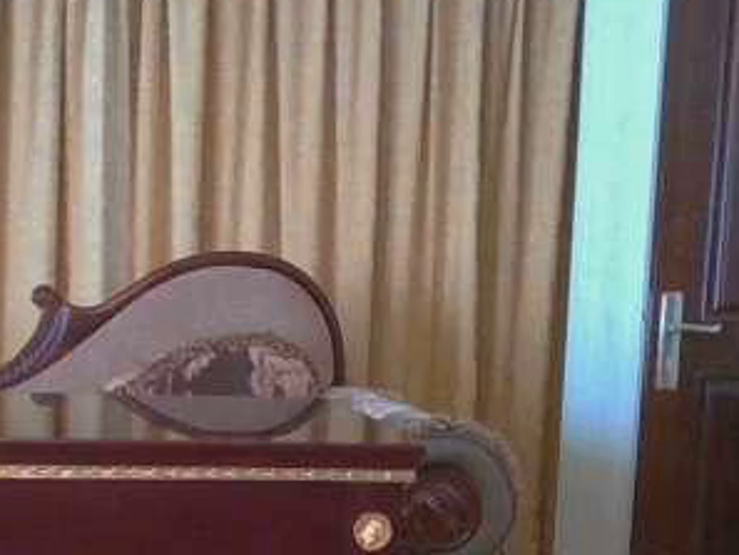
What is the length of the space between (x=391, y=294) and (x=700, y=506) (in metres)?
1.22

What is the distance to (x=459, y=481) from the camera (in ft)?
6.14

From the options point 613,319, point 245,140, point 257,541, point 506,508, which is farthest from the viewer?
point 245,140

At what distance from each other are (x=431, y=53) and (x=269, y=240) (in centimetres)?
81.8

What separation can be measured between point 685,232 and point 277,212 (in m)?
1.29

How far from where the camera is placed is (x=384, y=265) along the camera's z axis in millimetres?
3335

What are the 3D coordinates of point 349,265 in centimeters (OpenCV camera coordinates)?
(-7.3, -3.6, 329.2)

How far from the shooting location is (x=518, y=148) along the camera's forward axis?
3.49 m

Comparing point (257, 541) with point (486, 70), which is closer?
point (257, 541)

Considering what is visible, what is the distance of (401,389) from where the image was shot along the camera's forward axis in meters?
3.36

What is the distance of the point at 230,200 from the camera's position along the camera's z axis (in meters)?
3.23

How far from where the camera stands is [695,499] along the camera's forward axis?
253.3 centimetres

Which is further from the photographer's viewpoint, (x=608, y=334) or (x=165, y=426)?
(x=608, y=334)

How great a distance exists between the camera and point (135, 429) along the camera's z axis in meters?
1.08

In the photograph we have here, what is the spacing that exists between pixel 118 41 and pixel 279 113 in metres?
0.56

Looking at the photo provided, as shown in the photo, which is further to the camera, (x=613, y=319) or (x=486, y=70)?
(x=486, y=70)

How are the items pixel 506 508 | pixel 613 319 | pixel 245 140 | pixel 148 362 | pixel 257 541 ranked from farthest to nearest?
pixel 245 140 → pixel 613 319 → pixel 148 362 → pixel 506 508 → pixel 257 541

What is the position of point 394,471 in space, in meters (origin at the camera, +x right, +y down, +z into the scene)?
(0.027, 0.213, 1.069)

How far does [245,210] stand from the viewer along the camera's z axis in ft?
10.61

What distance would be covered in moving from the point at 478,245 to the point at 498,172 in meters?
0.26

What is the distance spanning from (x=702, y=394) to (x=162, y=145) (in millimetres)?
1762

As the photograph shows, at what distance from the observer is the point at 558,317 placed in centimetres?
349.6

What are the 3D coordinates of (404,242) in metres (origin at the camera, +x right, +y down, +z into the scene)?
(0.106, -0.109, 3.350)
